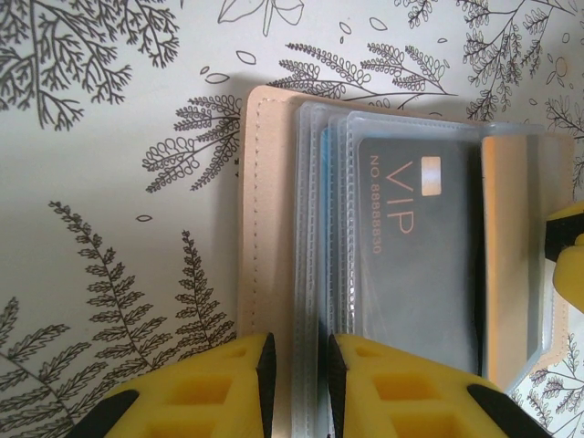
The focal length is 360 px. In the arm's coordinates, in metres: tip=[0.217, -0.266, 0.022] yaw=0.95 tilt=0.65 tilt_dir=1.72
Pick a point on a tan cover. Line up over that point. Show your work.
Tan cover: at (268, 157)
Spot straight below the gripper: (301, 349)
Gap right in the picture ~ -0.007 m
Gap up in the picture ~ 0.051 m
Picture right, in the arm's axes = (cos(yaw), sin(yaw)) = (cos(0.95), sin(0.95)) = (0.582, 0.813)
Picture up, in the arm's axes = (-sin(yaw), cos(yaw)) = (-0.813, 0.582)
Move = gap right * picture right + gap up * picture up = -0.007 * (0.582, 0.813) + 0.051 * (-0.813, 0.582) = (-0.046, 0.024) m
Goal = tip + move = (0.217, -0.266) + (-0.046, 0.024) = (0.171, -0.242) m
Distance to move = sqrt((-0.046)**2 + 0.024**2) = 0.052 m
Already lined up (within 0.02 m)? 0.052 >= 0.02, so no
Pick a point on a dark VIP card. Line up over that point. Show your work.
Dark VIP card: at (421, 198)
Spot straight below the gripper: (301, 349)
Gap right in the picture ~ 0.035 m
Gap up in the picture ~ 0.040 m
Picture right, in the arm's axes = (cos(yaw), sin(yaw)) = (cos(0.95), sin(0.95)) = (0.582, 0.813)
Picture up, in the arm's axes = (-sin(yaw), cos(yaw)) = (-0.813, 0.582)
Move = gap right * picture right + gap up * picture up = 0.035 * (0.582, 0.813) + 0.040 * (-0.813, 0.582) = (-0.012, 0.052) m
Goal = tip + move = (0.217, -0.266) + (-0.012, 0.052) = (0.205, -0.214) m
Distance to move = sqrt((-0.012)**2 + 0.052**2) = 0.053 m
Already lined up (within 0.02 m)? 0.053 >= 0.02, so no
